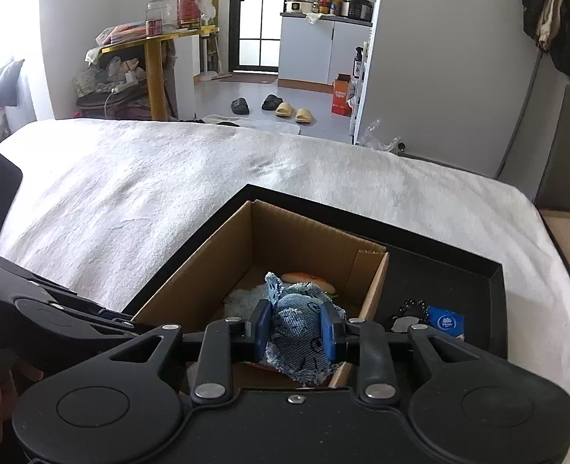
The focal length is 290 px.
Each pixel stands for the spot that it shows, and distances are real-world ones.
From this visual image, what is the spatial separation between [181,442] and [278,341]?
0.08 meters

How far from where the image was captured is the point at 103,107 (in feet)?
3.50

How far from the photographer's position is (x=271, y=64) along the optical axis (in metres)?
2.64

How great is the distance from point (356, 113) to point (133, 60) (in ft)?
4.26

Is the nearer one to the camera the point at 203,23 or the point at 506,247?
the point at 506,247

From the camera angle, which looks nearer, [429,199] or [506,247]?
[506,247]

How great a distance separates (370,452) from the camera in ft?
0.12

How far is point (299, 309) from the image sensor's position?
0.400ft

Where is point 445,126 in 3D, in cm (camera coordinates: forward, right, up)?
(125.4, 82.1, 54.7)

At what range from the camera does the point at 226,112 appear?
6.094 ft

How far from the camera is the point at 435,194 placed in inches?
19.34

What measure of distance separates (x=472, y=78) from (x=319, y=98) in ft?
4.26

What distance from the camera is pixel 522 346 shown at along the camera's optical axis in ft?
0.82

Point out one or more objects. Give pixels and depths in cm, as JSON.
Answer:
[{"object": "denim cloth", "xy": [302, 331], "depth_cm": 11.8}, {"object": "blue packet", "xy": [445, 322], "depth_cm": 26.3}, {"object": "fluffy roll", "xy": [245, 298], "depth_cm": 23.6}, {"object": "bed", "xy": [133, 183], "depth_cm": 48.1}]

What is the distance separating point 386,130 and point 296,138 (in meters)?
0.94

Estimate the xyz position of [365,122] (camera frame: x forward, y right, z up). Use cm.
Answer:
(137.0, 40.5, 56.2)

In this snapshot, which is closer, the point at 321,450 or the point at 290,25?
the point at 321,450

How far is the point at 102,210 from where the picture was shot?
1.377 ft
